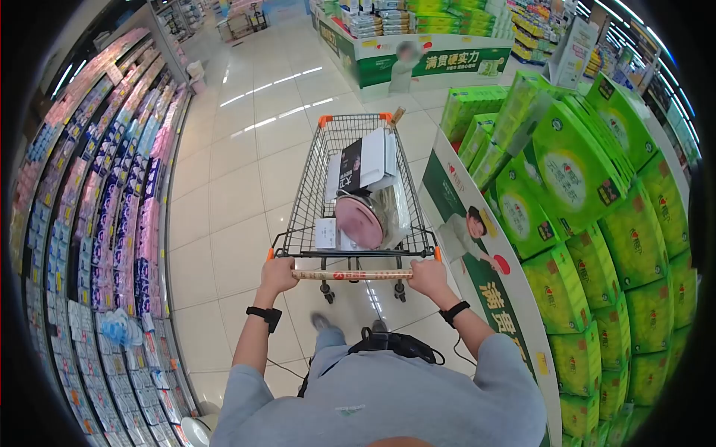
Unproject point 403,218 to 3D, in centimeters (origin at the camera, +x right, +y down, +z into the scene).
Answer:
(18.5, 0.5, 92.3)

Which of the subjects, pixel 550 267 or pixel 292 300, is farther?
pixel 292 300

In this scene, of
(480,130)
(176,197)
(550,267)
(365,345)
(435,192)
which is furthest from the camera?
(176,197)

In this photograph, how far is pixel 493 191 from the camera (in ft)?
2.81

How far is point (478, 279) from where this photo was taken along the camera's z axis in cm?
116.0

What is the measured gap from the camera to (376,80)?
6.711 ft

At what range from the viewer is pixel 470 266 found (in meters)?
1.23

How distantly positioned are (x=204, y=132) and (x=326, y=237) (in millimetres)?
2383

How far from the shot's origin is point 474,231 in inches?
42.21

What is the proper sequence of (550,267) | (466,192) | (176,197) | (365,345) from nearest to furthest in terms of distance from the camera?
(365,345) < (550,267) < (466,192) < (176,197)

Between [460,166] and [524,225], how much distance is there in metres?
0.42

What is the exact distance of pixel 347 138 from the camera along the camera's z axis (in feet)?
4.24

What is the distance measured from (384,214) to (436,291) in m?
0.61

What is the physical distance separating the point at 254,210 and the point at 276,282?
1.44 meters

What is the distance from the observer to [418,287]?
534 millimetres

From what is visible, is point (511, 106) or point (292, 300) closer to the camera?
point (511, 106)

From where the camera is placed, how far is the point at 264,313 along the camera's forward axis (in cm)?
48.4

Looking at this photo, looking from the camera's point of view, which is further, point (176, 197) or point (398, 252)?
point (176, 197)

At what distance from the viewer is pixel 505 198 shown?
0.78 meters

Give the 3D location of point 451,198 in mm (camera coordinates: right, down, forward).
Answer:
(530, -107, 1228)

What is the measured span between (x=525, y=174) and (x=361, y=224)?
75.5 centimetres

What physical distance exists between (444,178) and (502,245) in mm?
538

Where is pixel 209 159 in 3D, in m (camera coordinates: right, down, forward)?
(-1.644, -0.641, 2.093)
